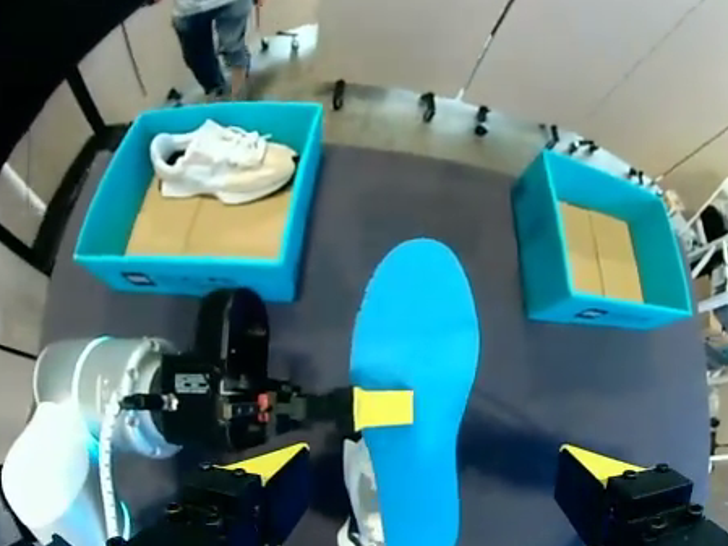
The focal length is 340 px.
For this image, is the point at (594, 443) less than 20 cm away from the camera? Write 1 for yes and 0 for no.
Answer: 0
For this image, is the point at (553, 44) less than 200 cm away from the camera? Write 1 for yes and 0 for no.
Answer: 1
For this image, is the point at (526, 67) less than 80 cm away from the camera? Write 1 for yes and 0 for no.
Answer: 0
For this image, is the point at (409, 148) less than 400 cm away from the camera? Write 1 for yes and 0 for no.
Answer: 1
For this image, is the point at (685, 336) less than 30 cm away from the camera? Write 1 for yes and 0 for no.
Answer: 0
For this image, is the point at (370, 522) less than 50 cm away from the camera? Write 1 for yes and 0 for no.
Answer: 1
